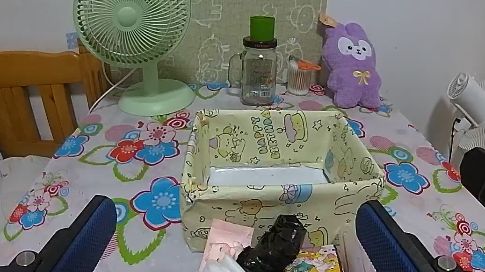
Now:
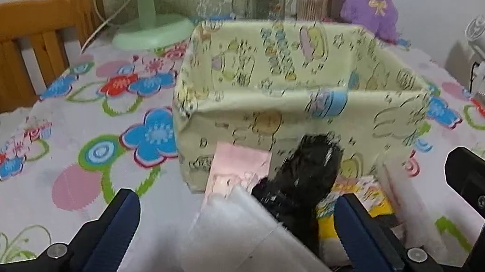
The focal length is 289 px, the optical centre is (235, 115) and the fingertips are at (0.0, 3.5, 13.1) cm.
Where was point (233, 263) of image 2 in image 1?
out of view
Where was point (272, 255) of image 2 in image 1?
out of view
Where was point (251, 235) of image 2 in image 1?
out of view
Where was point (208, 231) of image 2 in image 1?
out of view
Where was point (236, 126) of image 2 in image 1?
[227, 209]
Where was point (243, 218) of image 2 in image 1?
out of view
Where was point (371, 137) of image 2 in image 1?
[333, 215]
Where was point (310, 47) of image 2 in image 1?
[293, 130]
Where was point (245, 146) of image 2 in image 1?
[234, 222]
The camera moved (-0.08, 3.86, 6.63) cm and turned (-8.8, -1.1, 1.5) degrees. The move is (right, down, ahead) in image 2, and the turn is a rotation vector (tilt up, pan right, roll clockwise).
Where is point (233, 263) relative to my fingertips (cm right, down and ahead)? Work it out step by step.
Same point in image 1: out of view, so can't triangulate
Estimated depth ≈ 12.9 cm
Right of the camera ≈ -0.1 cm
Down from the camera ≈ 7.3 cm
Offset = (right, down, depth) − fingertips = (-0.1, 7.3, 12.9) − (0.0, 3.5, 13.1) = (-0.1, 3.8, -0.2) cm
Between the fingers? no
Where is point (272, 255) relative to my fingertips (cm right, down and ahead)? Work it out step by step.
Same point in image 1: out of view, so can't triangulate
Estimated depth ≈ 12.2 cm
Right of the camera ≈ 1.7 cm
Down from the camera ≈ 6.5 cm
Offset = (right, down, depth) − fingertips = (1.7, 6.5, 12.2) − (0.0, 3.5, 13.1) = (1.7, 3.0, -0.9) cm
Between the fingers? no
